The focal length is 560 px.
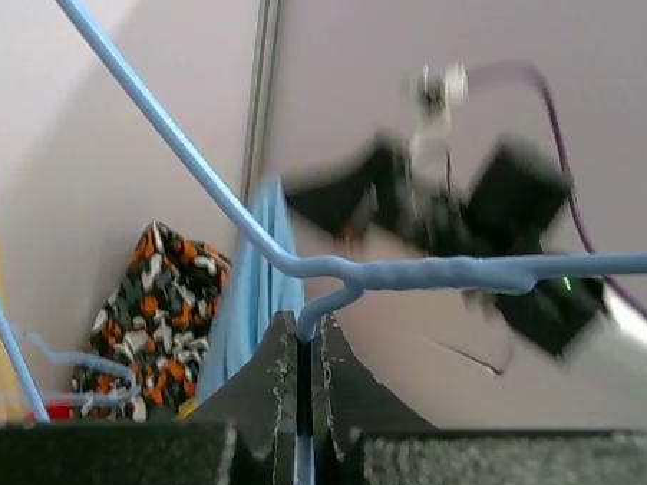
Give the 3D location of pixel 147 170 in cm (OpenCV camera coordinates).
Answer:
(-27.9, -11.5, 87.8)

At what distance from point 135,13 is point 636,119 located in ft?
2.168

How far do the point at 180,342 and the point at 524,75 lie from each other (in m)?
0.610

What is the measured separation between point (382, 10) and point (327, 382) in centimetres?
83.9

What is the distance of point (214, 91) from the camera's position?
0.929 m

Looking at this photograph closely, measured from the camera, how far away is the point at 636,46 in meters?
0.662

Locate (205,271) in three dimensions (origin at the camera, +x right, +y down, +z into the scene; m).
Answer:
(-0.182, 0.045, 0.860)

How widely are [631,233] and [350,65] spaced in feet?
1.577

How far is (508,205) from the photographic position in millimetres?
416

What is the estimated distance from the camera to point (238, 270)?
48.5 centimetres

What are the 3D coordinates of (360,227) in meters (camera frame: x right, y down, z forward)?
(0.030, -0.013, 0.456)

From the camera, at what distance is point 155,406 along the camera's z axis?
75.1 cm

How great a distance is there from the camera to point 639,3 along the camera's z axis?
2.125 ft

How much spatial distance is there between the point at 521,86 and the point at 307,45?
0.364 meters

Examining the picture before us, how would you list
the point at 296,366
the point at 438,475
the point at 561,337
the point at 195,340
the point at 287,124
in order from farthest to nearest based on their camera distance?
the point at 287,124 > the point at 195,340 > the point at 561,337 > the point at 296,366 > the point at 438,475

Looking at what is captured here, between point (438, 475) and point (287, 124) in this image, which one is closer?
point (438, 475)

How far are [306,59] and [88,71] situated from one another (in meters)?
0.362

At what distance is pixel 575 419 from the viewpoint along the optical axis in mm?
847

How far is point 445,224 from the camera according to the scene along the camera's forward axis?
0.451m

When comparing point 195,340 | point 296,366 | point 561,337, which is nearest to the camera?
point 296,366

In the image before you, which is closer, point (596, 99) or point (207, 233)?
point (596, 99)

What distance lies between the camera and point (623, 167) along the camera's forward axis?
2.315 feet

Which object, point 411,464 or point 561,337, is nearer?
point 411,464
